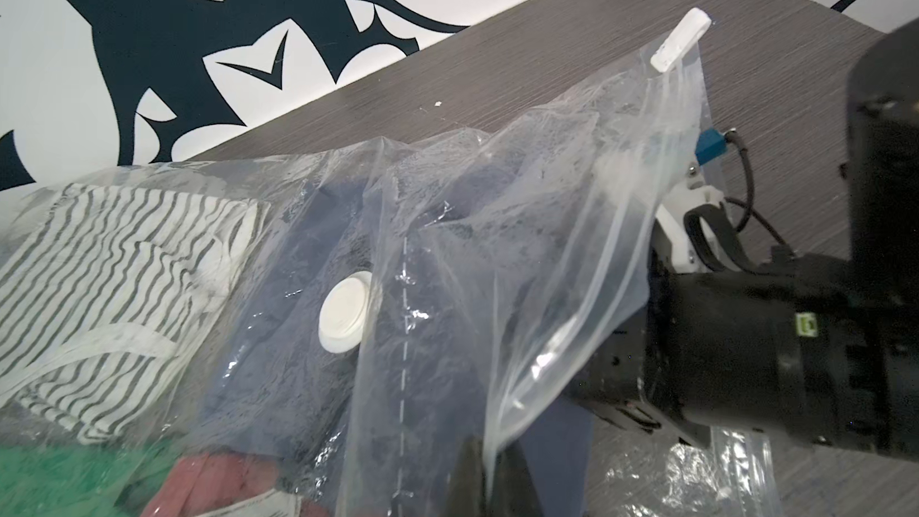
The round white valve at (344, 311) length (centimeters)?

Around 4.8cm.

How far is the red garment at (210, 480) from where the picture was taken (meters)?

Around 0.227m.

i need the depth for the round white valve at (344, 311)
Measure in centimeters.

Around 24.5cm.

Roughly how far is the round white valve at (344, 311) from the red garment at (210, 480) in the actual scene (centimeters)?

Around 12.2cm.

